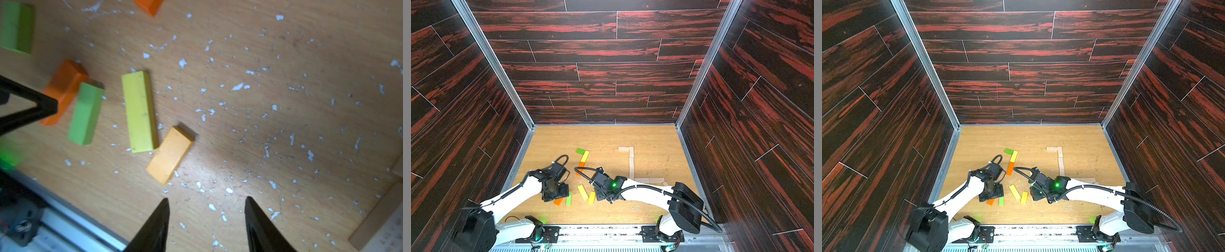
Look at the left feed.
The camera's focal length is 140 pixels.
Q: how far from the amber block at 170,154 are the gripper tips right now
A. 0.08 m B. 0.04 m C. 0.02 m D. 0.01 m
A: A.
